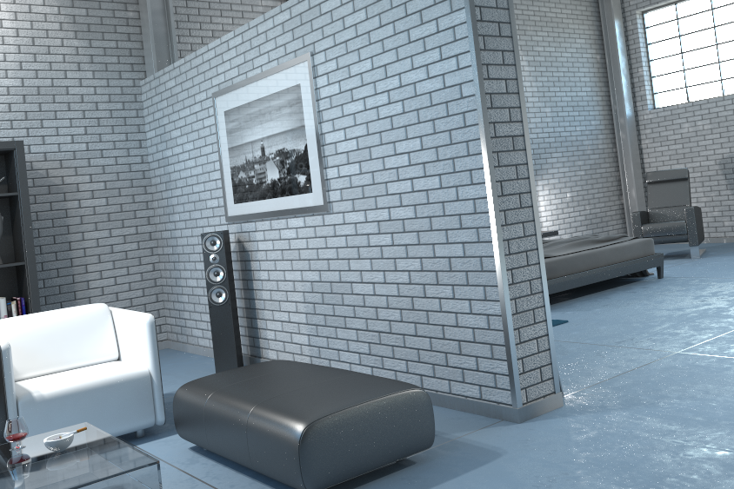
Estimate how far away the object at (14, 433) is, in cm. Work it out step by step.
Opposite edges: (16, 417), (16, 444)
Actual size ≈ 11.0 cm
Size in the image = 444 - 417 = 27 px
Focal length ≈ 770 px
Distance = focal length · actual size / size in the image = 770 · 11.0 / 27 = 313.7 cm
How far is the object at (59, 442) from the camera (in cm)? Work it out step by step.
Opposite edges: (43, 440), (75, 433)
Actual size ≈ 12.9 cm
Size in the image = √((75 - 43)² + (440 - 433)²) = 33 px
Distance = focal length · actual size / size in the image = 770 · 12.9 / 33 = 301.0 cm
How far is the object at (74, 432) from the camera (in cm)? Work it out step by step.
Opposite edges: (56, 437), (86, 428)
Actual size ≈ 12.5 cm
Size in the image = √((86 - 56)² + (437 - 428)²) = 31 px
Distance = focal length · actual size / size in the image = 770 · 12.5 / 31 = 310.5 cm
